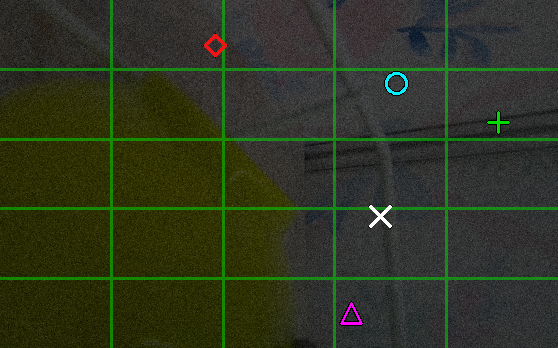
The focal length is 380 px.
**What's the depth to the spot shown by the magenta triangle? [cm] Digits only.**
50.4

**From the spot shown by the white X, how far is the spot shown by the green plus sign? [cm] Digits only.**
15.5

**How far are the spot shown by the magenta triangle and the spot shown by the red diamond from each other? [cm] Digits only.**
35.0

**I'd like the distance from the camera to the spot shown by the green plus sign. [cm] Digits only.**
48.6

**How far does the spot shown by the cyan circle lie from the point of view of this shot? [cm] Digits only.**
42.6

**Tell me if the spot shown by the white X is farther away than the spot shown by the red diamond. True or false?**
true

